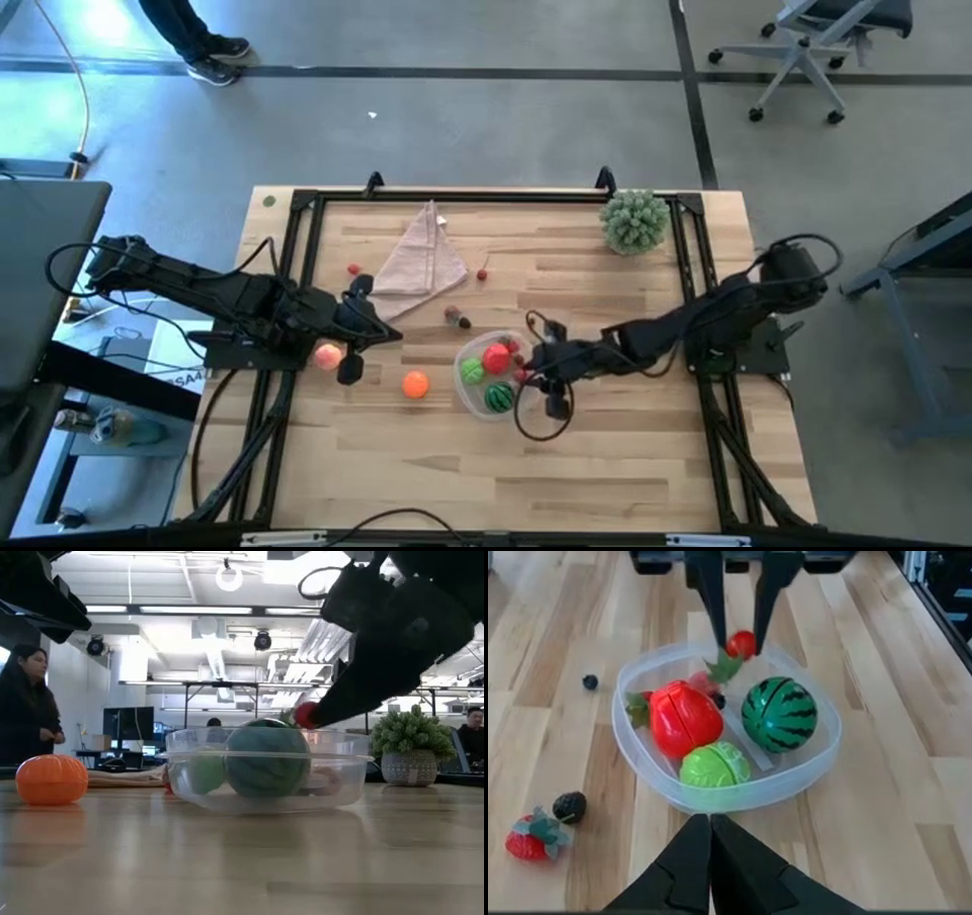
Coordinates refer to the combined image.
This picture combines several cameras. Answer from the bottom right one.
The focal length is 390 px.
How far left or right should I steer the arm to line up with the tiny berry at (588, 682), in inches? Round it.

left: 4 in

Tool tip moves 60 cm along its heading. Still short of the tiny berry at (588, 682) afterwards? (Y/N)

N

